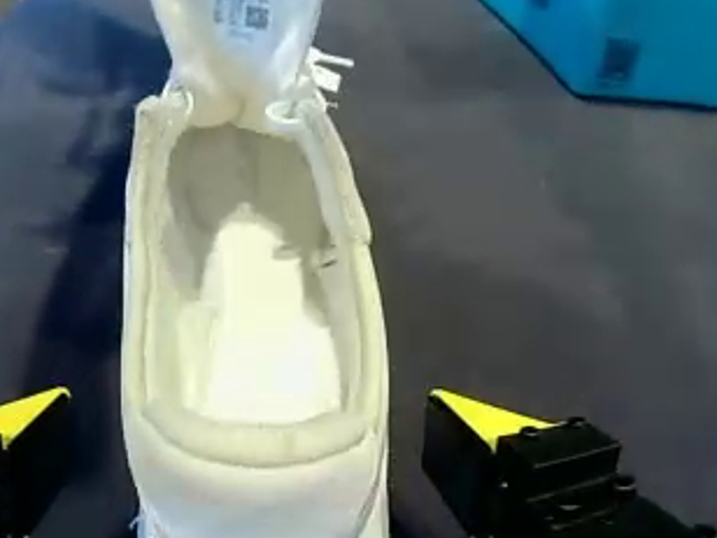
Which is at a greater distance from the camera, the spot at pixel (543, 275) or the spot at pixel (131, 497)?
[A] the spot at pixel (543, 275) [B] the spot at pixel (131, 497)
A
Which is at a greater distance from the camera, the spot at pixel (75, 17) or the spot at pixel (19, 264)?
[A] the spot at pixel (19, 264) [B] the spot at pixel (75, 17)
B
Which is at a greater distance from the camera, the spot at pixel (441, 117) or the spot at pixel (108, 364)?
[A] the spot at pixel (441, 117) [B] the spot at pixel (108, 364)
A
So how far away from us is the spot at pixel (417, 331) in this picture?
[A] 12 cm [B] 23 cm
B
Distance, the spot at pixel (441, 117) to the spot at pixel (131, 497)?
[A] 67 cm [B] 31 cm
B
